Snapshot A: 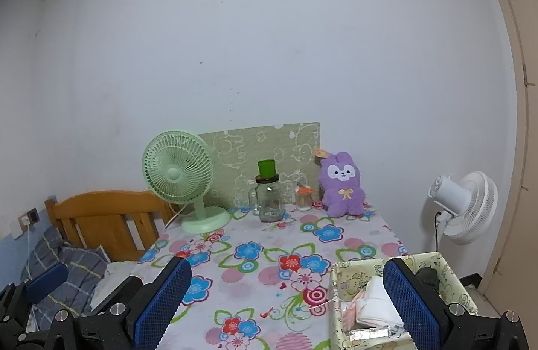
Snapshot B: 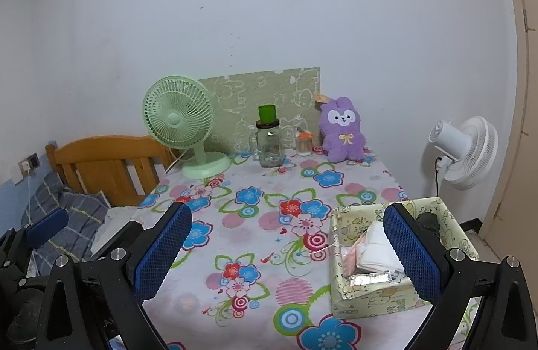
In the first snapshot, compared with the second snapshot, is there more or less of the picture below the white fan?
Less.
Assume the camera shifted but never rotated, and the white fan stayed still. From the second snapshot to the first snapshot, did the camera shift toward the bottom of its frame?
No.
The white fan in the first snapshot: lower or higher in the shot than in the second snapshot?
Lower.
